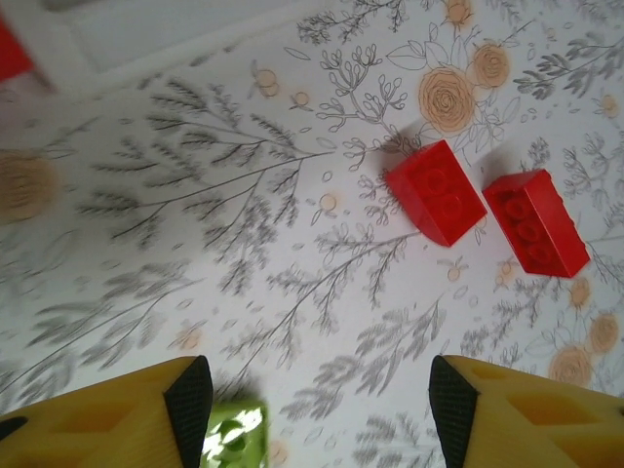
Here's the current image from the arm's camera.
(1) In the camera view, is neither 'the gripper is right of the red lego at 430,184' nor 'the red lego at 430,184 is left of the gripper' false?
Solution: no
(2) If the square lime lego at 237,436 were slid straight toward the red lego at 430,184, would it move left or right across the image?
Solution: right
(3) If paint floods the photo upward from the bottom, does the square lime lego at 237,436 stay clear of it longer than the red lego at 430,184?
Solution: no
